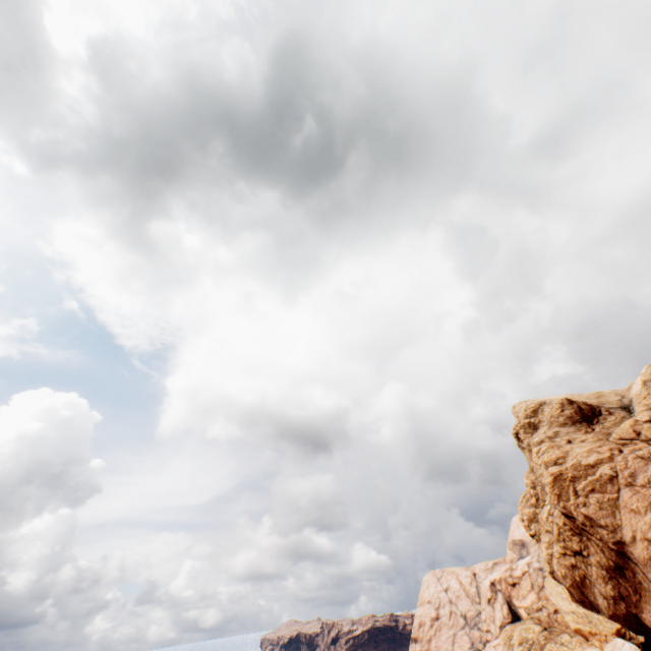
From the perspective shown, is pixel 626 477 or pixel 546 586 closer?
pixel 626 477

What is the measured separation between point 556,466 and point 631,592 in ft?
29.3

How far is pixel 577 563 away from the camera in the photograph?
26844 millimetres

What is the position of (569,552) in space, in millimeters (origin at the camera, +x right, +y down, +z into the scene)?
(20488, 19120, 27375)

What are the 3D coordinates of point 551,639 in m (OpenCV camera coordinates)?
(47.24, 65.50, 67.94)

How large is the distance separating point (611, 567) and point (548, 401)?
19.6m

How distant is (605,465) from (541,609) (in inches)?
3084

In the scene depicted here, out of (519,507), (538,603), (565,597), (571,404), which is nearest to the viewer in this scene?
(519,507)

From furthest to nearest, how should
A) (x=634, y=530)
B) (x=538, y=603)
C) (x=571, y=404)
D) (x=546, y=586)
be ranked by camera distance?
1. (x=538, y=603)
2. (x=546, y=586)
3. (x=571, y=404)
4. (x=634, y=530)

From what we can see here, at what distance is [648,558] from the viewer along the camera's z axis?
22297mm

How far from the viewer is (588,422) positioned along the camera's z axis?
120 feet

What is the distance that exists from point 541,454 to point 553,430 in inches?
204

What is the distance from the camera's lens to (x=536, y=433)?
1559 inches

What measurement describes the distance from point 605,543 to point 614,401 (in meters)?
20.2

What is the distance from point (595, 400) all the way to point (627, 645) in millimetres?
47752

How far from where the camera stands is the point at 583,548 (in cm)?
2641

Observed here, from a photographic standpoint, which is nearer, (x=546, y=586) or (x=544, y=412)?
(x=544, y=412)

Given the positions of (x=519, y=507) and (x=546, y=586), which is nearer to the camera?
(x=519, y=507)

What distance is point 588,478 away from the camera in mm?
26906

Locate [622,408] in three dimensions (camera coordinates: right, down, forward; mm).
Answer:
(33135, 9264, 36375)

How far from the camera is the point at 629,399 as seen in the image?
3781cm

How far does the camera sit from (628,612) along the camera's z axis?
2391cm

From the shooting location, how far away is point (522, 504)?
3503 centimetres
